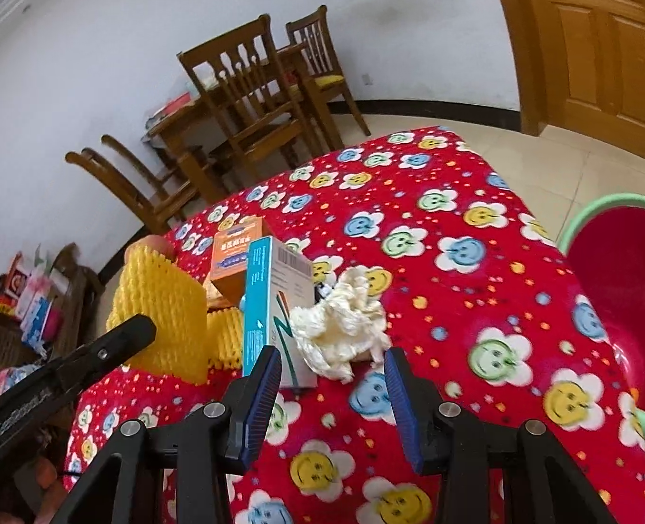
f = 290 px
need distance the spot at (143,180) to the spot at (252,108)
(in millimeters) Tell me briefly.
roughly 1273 mm

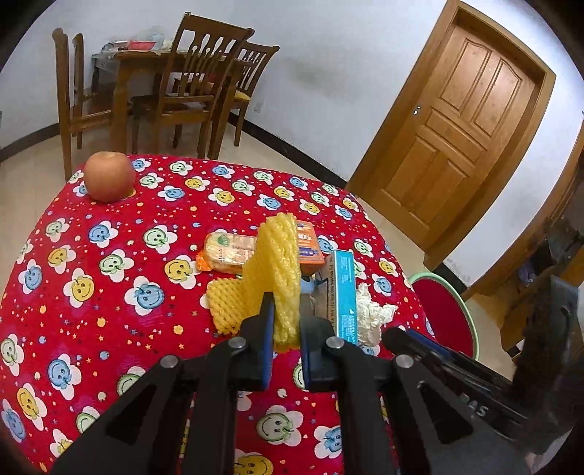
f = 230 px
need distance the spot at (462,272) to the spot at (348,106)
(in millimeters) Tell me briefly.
roughly 1560 mm

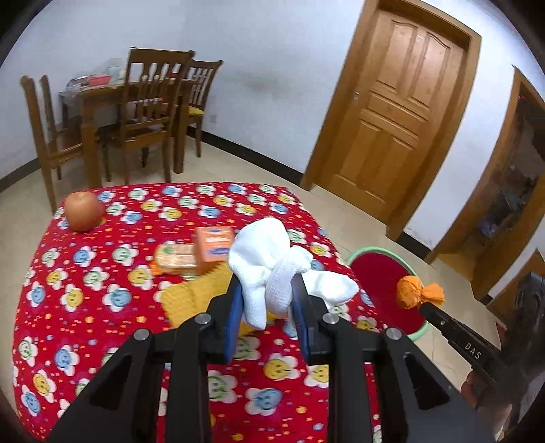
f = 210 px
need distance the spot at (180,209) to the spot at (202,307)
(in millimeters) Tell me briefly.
roughly 214 mm

